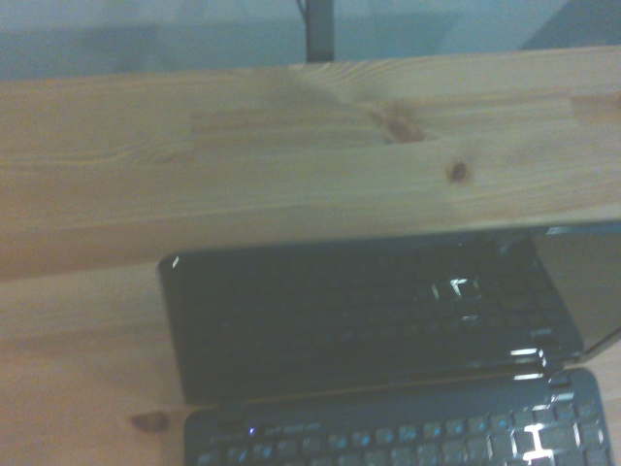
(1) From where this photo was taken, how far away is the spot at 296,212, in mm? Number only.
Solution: 494
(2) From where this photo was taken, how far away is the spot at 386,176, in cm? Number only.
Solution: 52
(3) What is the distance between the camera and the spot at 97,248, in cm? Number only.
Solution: 46
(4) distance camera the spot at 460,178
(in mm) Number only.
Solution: 527
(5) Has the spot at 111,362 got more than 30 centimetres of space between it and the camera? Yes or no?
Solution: yes
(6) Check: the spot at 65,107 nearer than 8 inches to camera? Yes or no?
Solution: no
